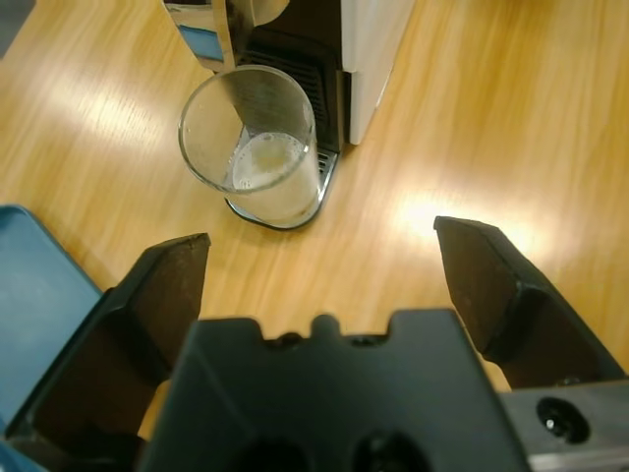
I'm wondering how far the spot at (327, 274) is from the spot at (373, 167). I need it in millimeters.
104 millimeters
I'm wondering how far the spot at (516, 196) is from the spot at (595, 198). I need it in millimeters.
65 millimeters
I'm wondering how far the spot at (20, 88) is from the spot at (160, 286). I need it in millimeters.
401 millimeters
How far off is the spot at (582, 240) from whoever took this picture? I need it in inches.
9.3 inches
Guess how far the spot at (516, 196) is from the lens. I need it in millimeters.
246 millimeters
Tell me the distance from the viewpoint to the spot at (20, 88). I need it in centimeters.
30.1 centimeters
